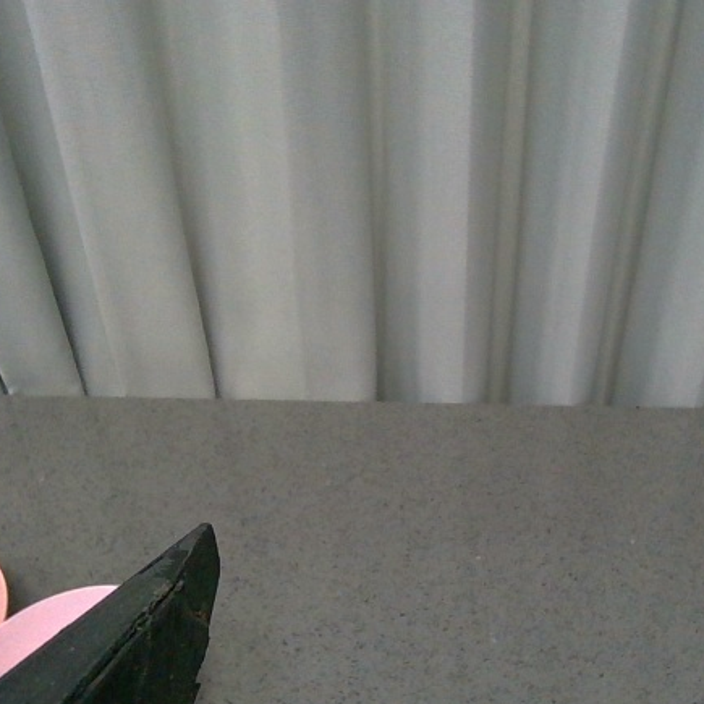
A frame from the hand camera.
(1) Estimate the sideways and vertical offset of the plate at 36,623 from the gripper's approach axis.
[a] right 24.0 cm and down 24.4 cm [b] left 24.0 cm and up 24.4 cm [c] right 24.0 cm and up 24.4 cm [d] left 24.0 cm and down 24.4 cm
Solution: d
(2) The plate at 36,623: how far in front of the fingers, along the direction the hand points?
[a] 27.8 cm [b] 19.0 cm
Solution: b
